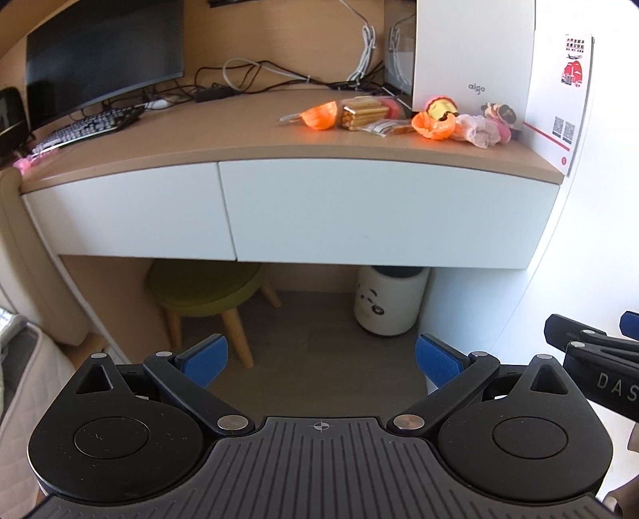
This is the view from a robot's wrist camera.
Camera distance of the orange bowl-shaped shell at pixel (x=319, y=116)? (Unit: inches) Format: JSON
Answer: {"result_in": 20.1}
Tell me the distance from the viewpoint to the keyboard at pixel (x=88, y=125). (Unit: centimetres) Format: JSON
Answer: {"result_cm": 79.0}
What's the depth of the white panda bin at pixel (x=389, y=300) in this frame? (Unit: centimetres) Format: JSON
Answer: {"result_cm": 121.0}
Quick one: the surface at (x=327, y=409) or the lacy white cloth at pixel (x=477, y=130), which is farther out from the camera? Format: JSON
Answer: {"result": "surface at (x=327, y=409)"}
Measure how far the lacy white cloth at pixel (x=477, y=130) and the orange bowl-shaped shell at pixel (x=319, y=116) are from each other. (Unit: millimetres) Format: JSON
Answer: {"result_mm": 298}
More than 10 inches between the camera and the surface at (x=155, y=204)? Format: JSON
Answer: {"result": true}
